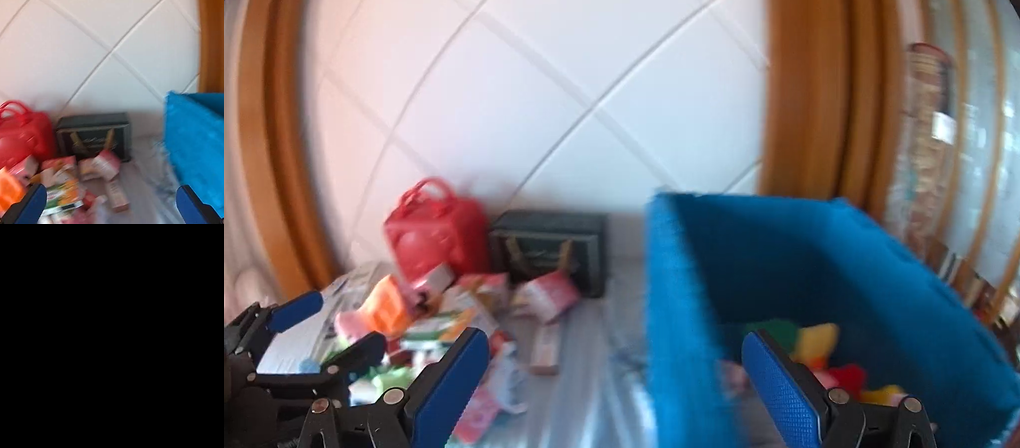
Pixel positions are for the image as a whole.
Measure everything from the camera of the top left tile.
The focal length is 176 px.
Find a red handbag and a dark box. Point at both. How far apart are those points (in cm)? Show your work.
Red handbag: pixel (16, 135), depth ~ 62.4 cm
Dark box: pixel (94, 138), depth ~ 73.3 cm
Gap in the image plane ~ 30.1 cm
Depth gap = 73.3 - 62.4 = 10.9 cm
Distance = sqrt(gap in the image plane**2 + depth gap**2) = sqrt(30.1**2 + 10.9**2) = 32.0 cm
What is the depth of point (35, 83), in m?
0.781
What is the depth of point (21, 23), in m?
0.635
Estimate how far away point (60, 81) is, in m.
0.801
